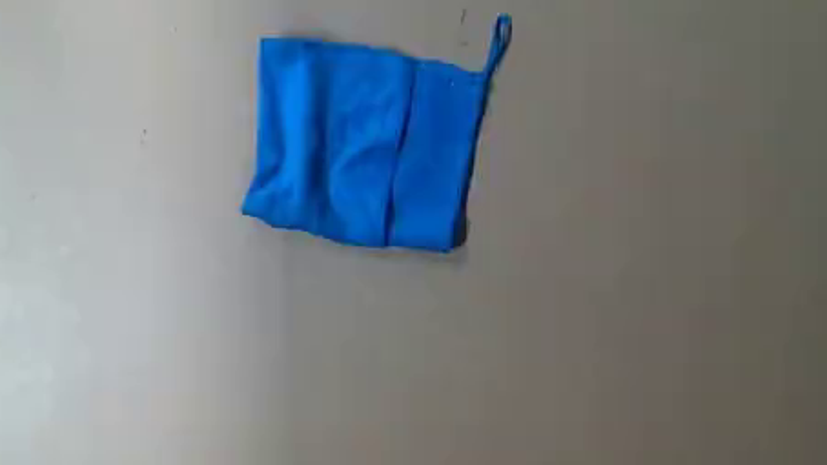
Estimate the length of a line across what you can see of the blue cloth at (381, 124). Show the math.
Real size ~ 17.1 cm
Edges: (259, 111), (478, 136)
Apparent size = sqrt((478 - 259)**2 + (136 - 111)**2) = 220 px
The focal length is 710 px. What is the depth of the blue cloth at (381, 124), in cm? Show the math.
Depth = focal length * real size / apparent size = 710 * 17.1 / 220 = 55.2 cm
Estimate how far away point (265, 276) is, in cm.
57.9
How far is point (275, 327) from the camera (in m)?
0.586
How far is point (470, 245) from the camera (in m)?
0.569
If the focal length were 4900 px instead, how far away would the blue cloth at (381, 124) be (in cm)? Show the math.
Depth = focal length * real size / apparent size = 4900 * 17.1 / 220 = 380.9 cm
